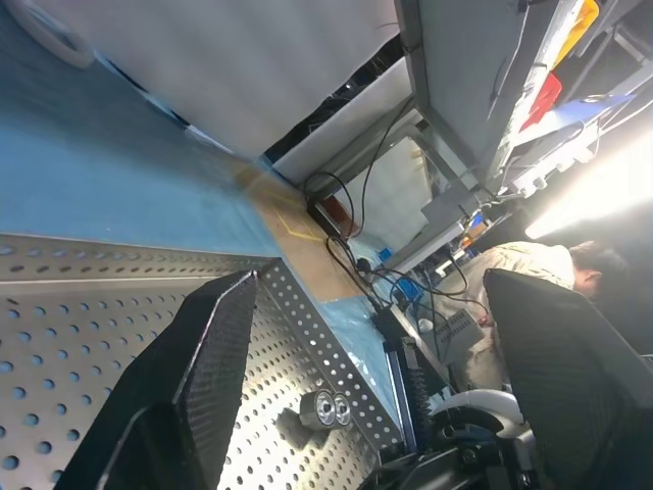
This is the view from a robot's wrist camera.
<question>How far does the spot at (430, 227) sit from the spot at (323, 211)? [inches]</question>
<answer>It's about 11.2 inches.</answer>
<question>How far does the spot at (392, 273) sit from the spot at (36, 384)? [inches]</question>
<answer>It's about 36.2 inches.</answer>
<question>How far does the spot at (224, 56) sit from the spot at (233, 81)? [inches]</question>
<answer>It's about 2.0 inches.</answer>
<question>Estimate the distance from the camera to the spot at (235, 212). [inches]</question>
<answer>Its depth is about 23.4 inches.</answer>
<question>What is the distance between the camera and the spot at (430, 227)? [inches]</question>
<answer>Maybe 41.1 inches.</answer>
